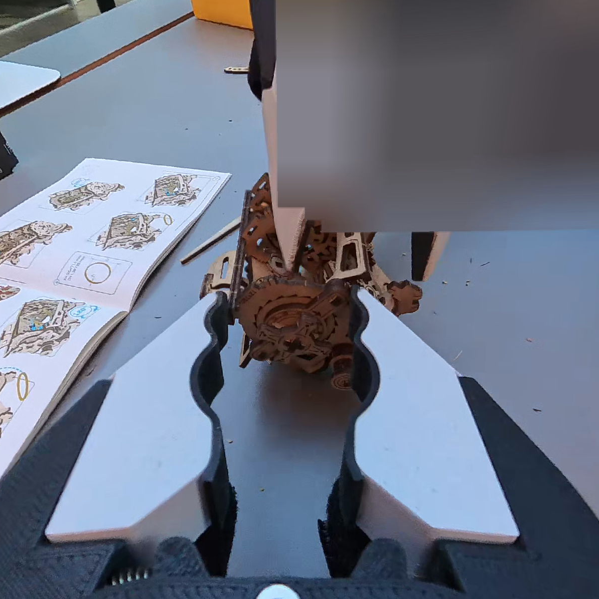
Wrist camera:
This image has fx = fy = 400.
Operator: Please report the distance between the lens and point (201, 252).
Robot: Close to 27.2 cm.
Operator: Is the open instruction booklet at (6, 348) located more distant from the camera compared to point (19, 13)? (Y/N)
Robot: N
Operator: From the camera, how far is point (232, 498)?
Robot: 15.9 cm from the camera.
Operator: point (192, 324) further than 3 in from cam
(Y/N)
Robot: Y
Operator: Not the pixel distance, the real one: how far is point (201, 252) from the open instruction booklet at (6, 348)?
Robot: Straight line: 12.4 cm.
